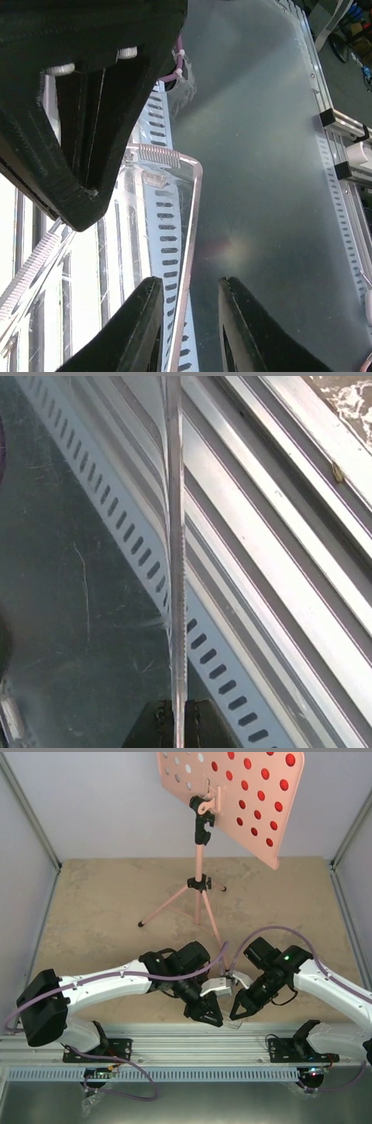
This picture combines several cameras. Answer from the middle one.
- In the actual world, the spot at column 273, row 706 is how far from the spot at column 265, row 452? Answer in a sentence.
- The spot at column 265, row 452 lies at a distance from the spot at column 273, row 706 of about 138 millimetres.
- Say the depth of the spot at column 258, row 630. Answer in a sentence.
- From the viewpoint of this photo, the spot at column 258, row 630 is 239 millimetres away.
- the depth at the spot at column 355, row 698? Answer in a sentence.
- The distance between the lens and the spot at column 355, row 698 is 207 millimetres.
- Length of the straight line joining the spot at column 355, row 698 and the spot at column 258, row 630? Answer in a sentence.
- The segment joining the spot at column 355, row 698 and the spot at column 258, row 630 has a length of 59 millimetres.
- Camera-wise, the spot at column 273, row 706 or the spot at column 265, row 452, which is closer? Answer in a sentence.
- Of the two, the spot at column 273, row 706 and the spot at column 265, row 452, the one nearest the camera is the spot at column 265, row 452.
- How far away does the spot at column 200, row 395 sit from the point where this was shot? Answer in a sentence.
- Relative to the camera, the spot at column 200, row 395 sits at a depth of 231 millimetres.
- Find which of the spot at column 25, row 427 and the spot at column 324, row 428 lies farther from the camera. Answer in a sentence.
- As for the spot at column 25, row 427 and the spot at column 324, row 428, the farther away is the spot at column 25, row 427.
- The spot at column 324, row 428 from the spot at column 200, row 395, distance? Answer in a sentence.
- Measured in 3D, the distance from the spot at column 324, row 428 to the spot at column 200, row 395 is 75 millimetres.
